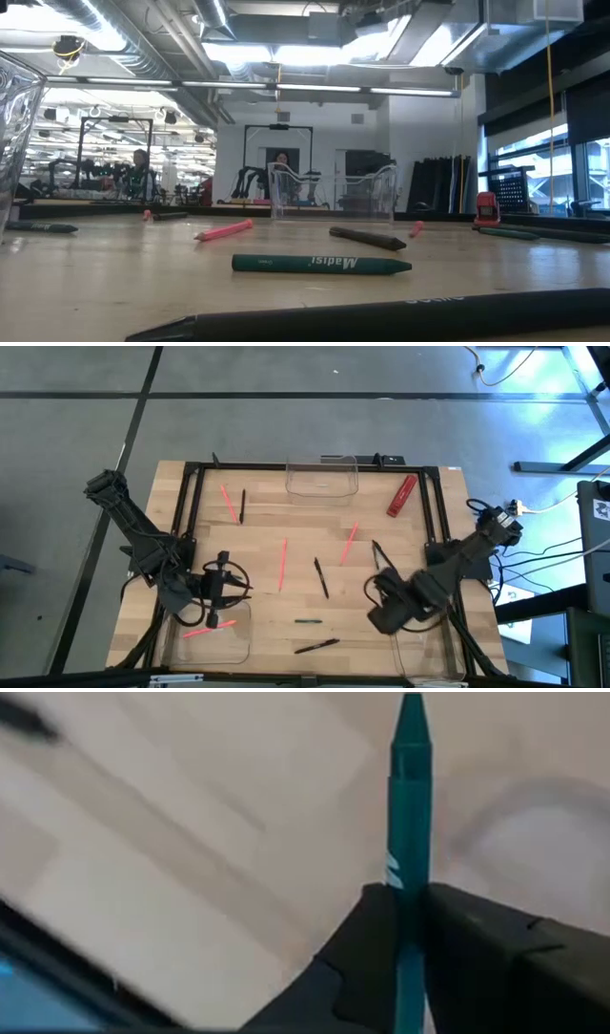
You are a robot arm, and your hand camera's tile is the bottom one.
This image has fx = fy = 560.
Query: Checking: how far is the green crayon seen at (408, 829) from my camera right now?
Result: Roughly 99 mm.
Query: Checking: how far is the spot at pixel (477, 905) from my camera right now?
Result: Roughly 92 mm.
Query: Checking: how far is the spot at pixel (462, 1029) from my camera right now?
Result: Roughly 86 mm.
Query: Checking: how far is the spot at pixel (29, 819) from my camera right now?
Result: Roughly 300 mm.
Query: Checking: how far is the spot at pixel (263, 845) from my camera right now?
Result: Roughly 294 mm.
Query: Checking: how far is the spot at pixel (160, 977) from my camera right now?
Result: Roughly 329 mm.
